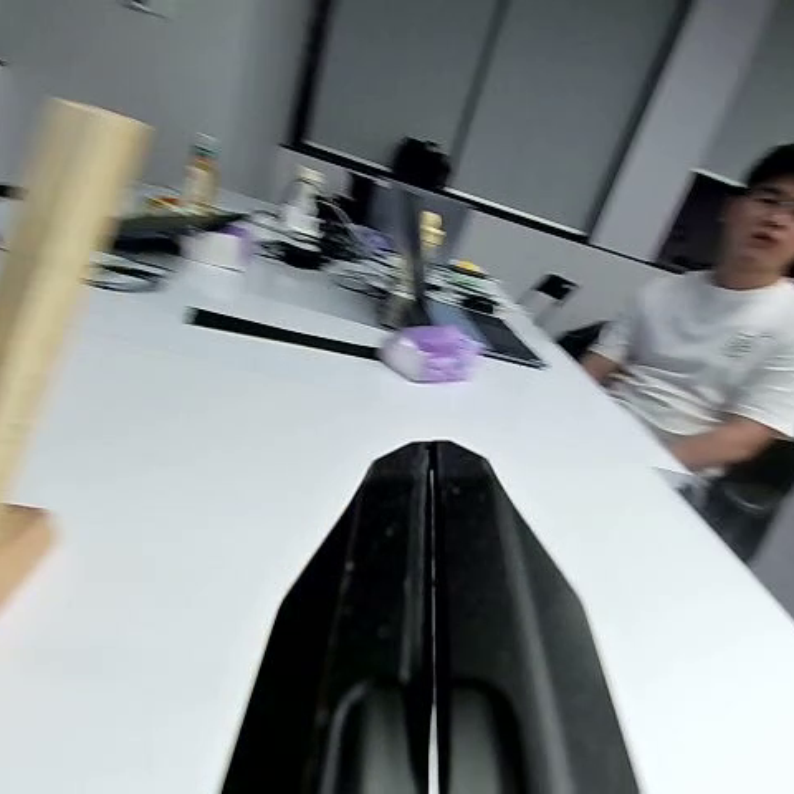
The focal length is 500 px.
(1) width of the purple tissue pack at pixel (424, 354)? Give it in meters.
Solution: Roughly 0.082 m
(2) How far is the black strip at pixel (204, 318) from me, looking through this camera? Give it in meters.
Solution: Roughly 0.676 m
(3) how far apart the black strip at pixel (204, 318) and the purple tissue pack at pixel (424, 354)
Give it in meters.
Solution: Roughly 0.297 m
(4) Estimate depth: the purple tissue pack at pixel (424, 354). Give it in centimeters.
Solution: Roughly 68.4 cm
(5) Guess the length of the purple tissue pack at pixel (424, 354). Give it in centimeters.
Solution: Roughly 14.3 cm
